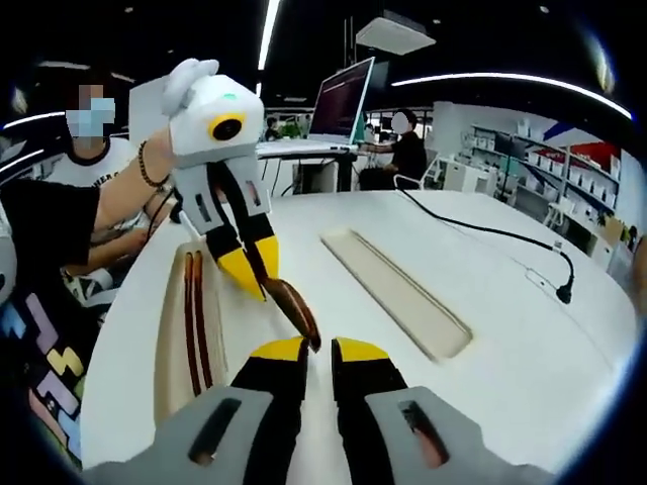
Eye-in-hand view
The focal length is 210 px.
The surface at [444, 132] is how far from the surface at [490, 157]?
~56.9 in
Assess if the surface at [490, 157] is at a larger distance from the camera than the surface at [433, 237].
yep
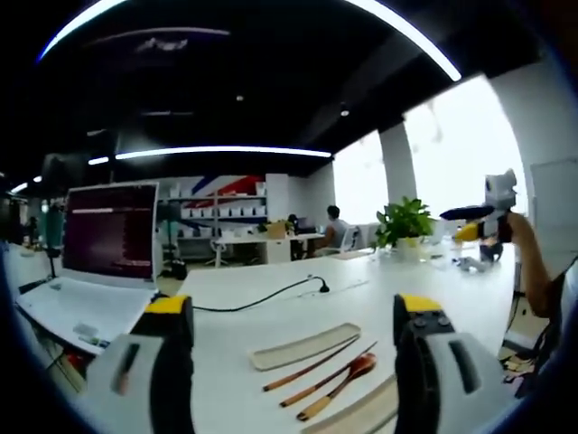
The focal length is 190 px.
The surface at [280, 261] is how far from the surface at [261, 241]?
~17.7 in
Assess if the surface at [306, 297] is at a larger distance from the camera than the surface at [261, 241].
nope
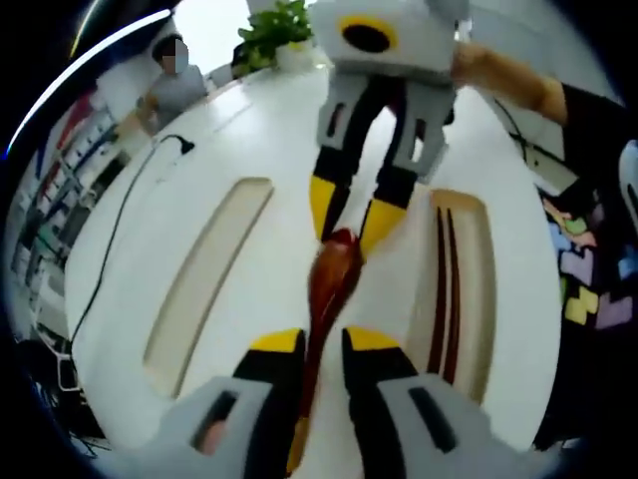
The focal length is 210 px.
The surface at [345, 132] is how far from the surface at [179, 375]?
~8.8 in
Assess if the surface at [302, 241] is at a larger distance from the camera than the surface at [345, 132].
yep
